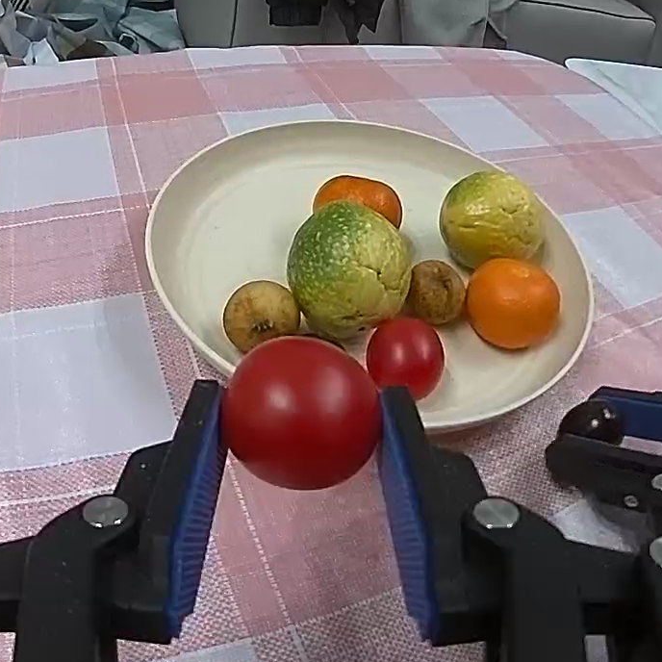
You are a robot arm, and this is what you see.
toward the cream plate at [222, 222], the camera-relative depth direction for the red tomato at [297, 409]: farther
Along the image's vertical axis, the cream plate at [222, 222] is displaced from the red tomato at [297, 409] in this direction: up.
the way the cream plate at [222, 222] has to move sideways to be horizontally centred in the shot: right.
